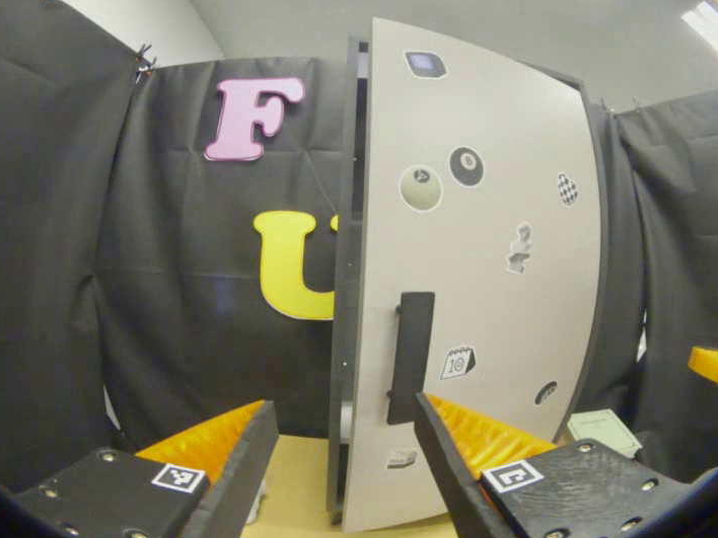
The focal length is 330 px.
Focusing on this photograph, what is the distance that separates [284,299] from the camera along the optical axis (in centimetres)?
84.5

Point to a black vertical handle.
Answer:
[411, 356]

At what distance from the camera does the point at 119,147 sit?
2.520 ft

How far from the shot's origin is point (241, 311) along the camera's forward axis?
0.846 metres

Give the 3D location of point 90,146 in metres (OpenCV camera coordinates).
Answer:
(-0.815, -0.399, 0.662)

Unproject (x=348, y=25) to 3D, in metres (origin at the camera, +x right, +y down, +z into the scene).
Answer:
(-0.054, -2.020, 1.747)

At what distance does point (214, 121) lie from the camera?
0.858 metres

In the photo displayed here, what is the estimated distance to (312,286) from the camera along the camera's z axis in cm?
85.7

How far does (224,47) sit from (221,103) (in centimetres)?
199.8

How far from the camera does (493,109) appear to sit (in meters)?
0.387

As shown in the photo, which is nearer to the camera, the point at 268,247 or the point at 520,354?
the point at 520,354

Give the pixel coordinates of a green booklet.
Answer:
(602, 430)

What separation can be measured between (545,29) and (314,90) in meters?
1.993

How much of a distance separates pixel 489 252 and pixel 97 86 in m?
1.210

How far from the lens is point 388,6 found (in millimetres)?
1515

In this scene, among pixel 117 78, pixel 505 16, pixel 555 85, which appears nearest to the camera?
pixel 555 85

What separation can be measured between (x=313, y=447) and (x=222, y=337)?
1.530ft

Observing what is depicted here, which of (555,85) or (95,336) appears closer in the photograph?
(555,85)

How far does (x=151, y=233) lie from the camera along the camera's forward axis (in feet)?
2.624
